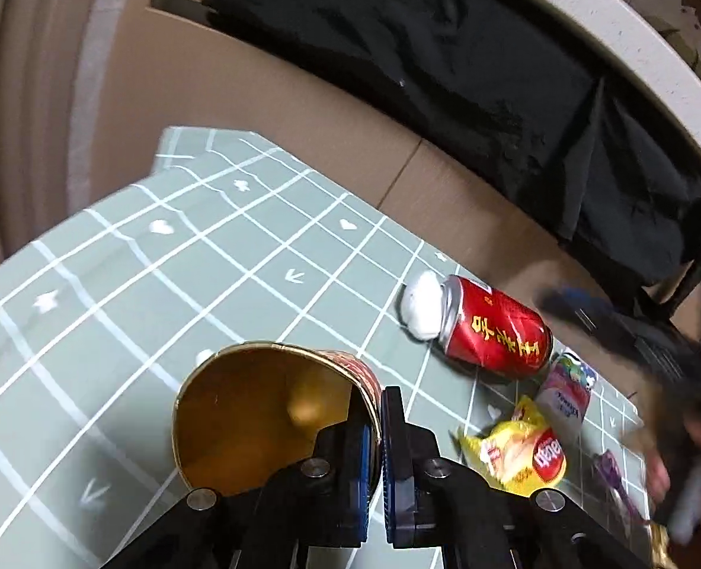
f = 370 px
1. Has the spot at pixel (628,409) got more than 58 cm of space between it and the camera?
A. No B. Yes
A
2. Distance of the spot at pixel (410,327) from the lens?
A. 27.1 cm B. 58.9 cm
A
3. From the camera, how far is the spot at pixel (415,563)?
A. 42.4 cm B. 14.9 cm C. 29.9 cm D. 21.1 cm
B
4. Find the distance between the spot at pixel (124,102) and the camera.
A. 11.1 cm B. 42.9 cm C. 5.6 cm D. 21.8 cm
B
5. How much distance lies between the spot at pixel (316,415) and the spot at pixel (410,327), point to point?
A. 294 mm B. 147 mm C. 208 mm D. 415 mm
B
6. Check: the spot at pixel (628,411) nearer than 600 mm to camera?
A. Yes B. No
A
